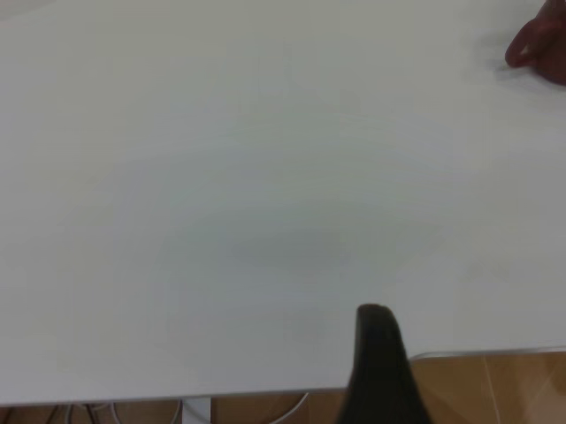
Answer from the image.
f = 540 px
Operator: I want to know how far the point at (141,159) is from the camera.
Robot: about 52.4 cm
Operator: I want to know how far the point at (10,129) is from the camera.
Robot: about 54.4 cm
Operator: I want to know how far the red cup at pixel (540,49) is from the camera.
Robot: about 52.9 cm
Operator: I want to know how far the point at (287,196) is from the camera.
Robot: about 50.2 cm
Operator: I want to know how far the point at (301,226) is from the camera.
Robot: about 48.8 cm
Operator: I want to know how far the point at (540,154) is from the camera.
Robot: about 51.7 cm
